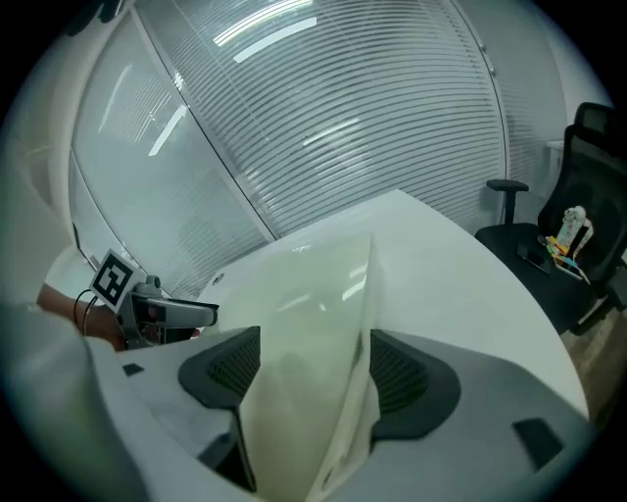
From where the picture was taken, point <447, 267> is about 14 cm away.
Relative to the camera, point <331, 180> sits at a depth of 44 cm.
Measured in 3D, the distance from point <447, 267> to point <326, 191> is 41 cm.
The range from the camera to point <384, 232> is 26 cm.
From where the picture was taken, point <326, 191> is about 47 cm away.
Relative to the camera, point <215, 280> sits at a depth of 53 cm.
The camera depth at point <395, 146> is 36 cm.
